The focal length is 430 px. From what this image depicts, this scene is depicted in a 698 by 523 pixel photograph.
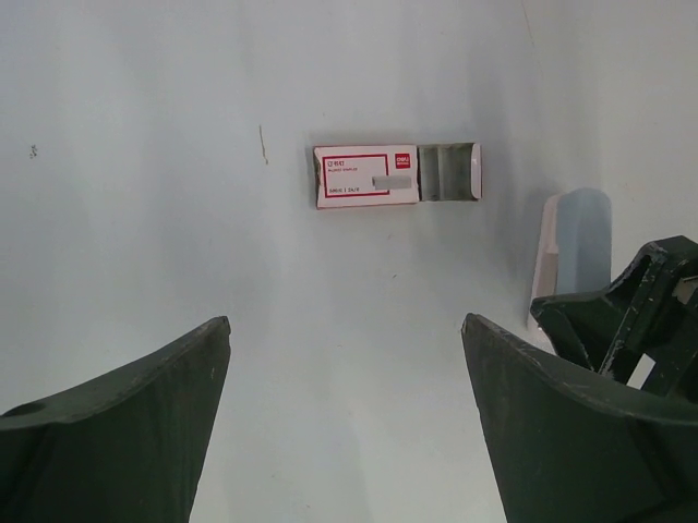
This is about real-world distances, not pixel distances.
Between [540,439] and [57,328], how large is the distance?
0.294m

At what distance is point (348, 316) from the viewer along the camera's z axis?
29.3 centimetres

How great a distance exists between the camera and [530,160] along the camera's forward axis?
0.306m

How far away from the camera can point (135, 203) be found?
0.266m

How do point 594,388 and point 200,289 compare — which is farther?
point 200,289

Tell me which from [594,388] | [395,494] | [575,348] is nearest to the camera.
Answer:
[594,388]

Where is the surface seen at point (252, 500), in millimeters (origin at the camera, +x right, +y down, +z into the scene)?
(-82, 162, 292)

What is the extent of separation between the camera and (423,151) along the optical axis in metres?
0.287

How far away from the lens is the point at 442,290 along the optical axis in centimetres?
30.2

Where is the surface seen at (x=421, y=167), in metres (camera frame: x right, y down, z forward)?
(0.038, -0.073, 0.286)

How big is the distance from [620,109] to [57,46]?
393mm

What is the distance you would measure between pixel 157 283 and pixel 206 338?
0.167 meters

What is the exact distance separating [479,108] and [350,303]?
0.550 ft

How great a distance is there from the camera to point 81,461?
69 mm

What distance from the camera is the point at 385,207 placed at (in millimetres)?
292

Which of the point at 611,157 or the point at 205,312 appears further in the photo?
the point at 611,157

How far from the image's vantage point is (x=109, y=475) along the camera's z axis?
0.077 metres

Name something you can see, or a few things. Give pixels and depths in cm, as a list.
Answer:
- staple box [366,175]: 27.8 cm
